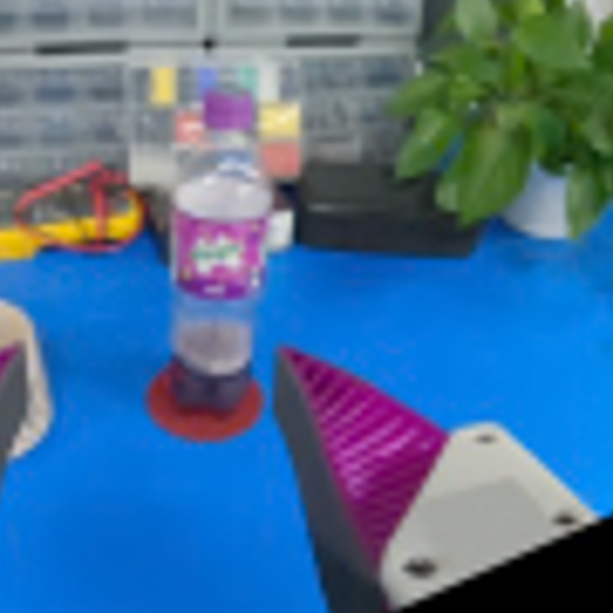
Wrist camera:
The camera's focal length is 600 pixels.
Prompt: From the camera, how far is the spot at pixel (234, 364)? [meters] Format: JSON
Response: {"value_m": 0.409}

Prompt: Which sits further from the lens, the spot at pixel (439, 71) or the spot at pixel (3, 337)? Format: JSON
Response: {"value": "spot at pixel (439, 71)"}

Prompt: From this vantage point, how far off is the spot at pixel (561, 57)? [meters] Format: JSON
Response: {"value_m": 0.510}

Prompt: Distance of the spot at pixel (575, 194) from the lens? [meters] Format: JSON
Response: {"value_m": 0.535}

Prompt: what depth is the spot at pixel (473, 534) at
[meters] Format: JSON
Response: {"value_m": 0.088}

Prompt: What's the depth of the spot at pixel (23, 480) in this frame? [meters] Format: JSON
Response: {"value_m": 0.363}

